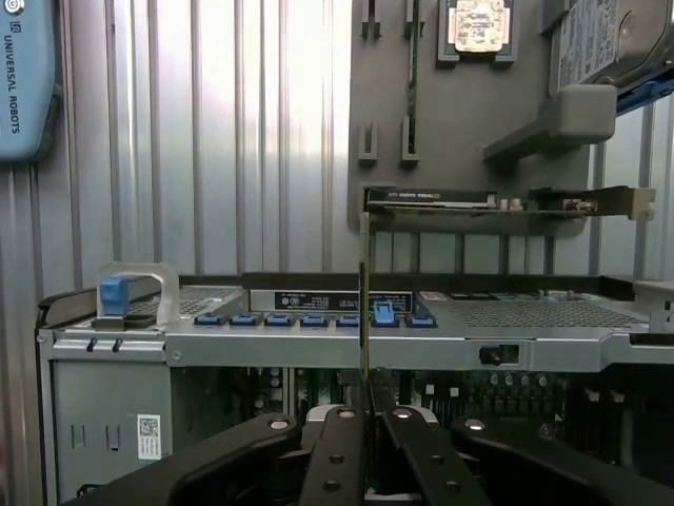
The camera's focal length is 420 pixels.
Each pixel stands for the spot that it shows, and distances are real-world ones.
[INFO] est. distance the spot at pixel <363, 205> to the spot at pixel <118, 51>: 26.9 cm
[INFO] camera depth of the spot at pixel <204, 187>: 37.9 cm
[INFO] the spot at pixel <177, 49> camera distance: 37.2 cm
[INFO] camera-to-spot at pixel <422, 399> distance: 36.0 cm
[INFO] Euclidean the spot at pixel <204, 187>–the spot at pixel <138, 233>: 7.7 cm
